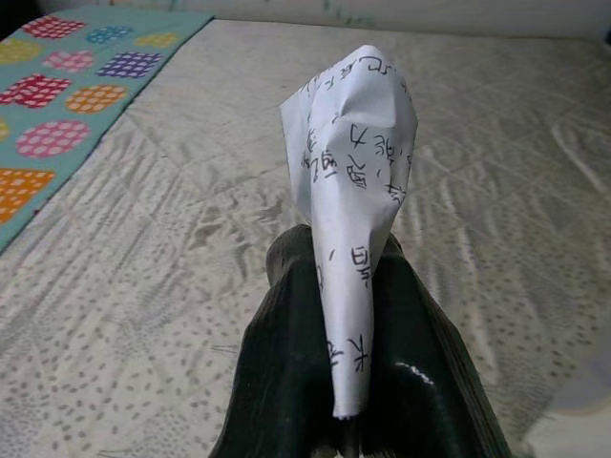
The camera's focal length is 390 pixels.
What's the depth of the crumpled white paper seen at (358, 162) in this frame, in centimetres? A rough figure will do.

7 centimetres or so.

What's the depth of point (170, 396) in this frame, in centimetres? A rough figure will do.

42 centimetres or so.

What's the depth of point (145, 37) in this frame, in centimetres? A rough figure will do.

109 centimetres or so.

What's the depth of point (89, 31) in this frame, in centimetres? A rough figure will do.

110 centimetres or so.

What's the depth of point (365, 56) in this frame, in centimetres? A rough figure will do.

7 centimetres or so.

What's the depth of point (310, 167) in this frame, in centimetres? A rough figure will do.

7 centimetres or so.

